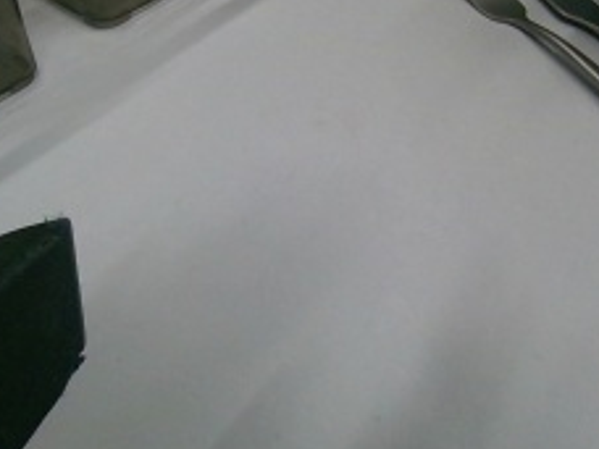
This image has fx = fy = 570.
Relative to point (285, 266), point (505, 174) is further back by 1 in.
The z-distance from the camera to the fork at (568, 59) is 9 in.
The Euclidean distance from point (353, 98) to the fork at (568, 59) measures 4 in.
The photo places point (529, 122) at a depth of 8 in.
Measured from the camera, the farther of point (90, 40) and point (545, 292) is point (90, 40).
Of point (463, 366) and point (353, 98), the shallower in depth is point (463, 366).
